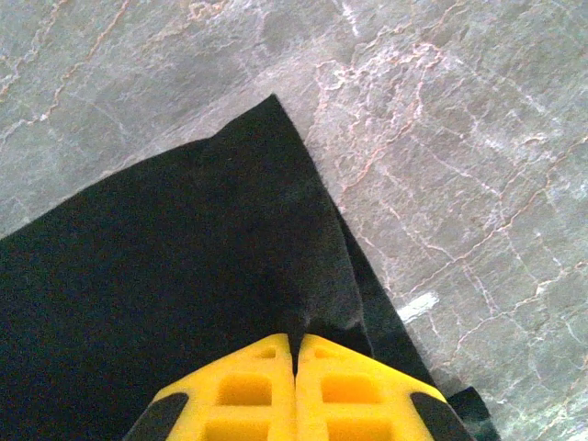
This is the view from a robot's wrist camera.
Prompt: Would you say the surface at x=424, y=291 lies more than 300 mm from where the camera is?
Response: No

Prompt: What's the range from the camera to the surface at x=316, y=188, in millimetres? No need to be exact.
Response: 133 mm.

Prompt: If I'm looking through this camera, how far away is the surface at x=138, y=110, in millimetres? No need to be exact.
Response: It's roughly 129 mm from the lens.

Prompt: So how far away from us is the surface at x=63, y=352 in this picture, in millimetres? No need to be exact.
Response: It's 137 mm away.

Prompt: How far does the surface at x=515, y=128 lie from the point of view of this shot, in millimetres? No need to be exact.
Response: About 135 mm.

